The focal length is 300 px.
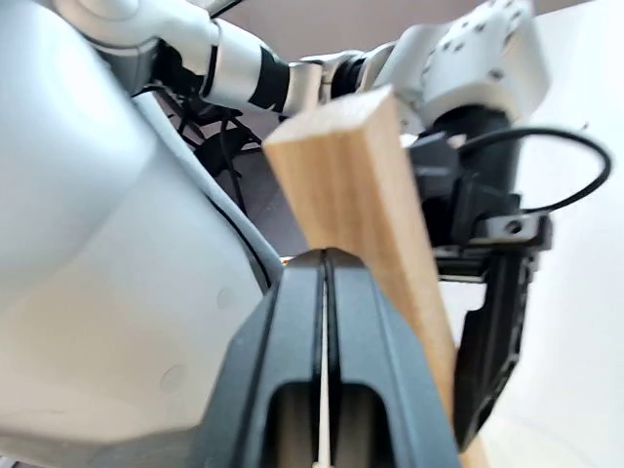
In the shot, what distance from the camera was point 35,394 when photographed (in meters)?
0.155

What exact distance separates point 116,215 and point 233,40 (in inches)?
7.03

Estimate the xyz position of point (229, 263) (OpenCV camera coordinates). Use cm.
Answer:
(-7.8, 1.4, 26.0)

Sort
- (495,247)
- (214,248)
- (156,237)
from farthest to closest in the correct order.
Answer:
(214,248) → (156,237) → (495,247)

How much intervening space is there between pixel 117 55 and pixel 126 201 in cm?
11.3

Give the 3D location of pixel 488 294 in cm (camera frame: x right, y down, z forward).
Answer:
(7.0, 1.9, 12.1)

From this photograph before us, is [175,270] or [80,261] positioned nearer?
[80,261]

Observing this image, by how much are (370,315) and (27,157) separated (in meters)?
0.182

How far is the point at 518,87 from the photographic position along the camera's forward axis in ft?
0.491

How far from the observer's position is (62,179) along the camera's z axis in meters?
0.153

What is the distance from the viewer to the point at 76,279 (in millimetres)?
160

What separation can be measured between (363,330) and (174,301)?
0.186 metres

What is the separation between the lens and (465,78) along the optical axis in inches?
6.05

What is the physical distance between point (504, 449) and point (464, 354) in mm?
142

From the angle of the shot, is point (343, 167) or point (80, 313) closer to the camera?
point (343, 167)

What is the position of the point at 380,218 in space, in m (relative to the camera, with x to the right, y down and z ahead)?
(0.020, -0.009, 0.092)

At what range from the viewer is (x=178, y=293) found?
21.4cm

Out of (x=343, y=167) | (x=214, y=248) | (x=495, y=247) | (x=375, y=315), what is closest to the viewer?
(x=375, y=315)

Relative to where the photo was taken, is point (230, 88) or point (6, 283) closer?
point (6, 283)

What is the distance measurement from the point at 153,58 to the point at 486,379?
298 mm

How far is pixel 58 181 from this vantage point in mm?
152

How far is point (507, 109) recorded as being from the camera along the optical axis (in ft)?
0.501

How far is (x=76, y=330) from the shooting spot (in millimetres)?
163
